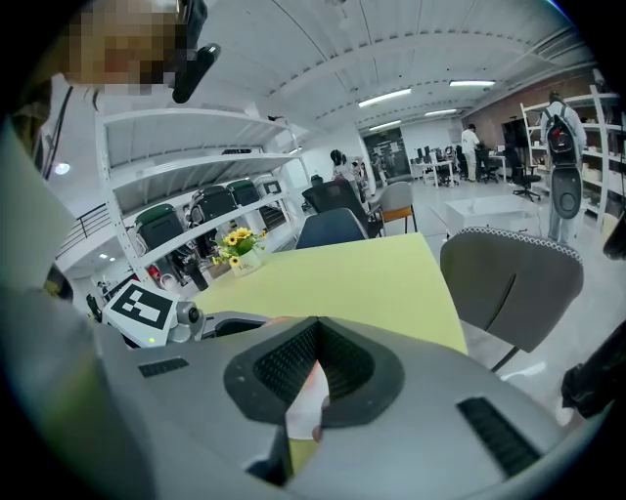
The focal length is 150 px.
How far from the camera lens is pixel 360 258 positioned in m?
0.404

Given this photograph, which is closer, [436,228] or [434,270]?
[434,270]

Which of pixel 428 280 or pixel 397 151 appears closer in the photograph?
pixel 428 280

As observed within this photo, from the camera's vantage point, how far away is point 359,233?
2.381ft

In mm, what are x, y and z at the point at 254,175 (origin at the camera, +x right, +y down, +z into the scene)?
(-888, -1010, 1922)

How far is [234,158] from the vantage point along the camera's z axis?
0.993 metres

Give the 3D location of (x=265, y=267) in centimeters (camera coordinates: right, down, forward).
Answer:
(-20.1, 8.5, 56.2)

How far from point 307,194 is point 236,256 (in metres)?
0.909

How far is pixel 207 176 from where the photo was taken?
42.78 inches

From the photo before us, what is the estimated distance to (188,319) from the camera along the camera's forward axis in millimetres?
121

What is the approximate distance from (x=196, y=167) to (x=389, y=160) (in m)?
5.865

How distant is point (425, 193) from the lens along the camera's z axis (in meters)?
3.373

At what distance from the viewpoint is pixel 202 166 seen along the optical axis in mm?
826

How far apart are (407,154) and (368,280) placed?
6159mm

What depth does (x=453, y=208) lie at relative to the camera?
1198 millimetres

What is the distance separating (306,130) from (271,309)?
5148 millimetres

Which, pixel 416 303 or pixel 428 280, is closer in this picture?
pixel 416 303

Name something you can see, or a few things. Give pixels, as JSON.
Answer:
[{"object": "grey chair", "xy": [509, 283]}]
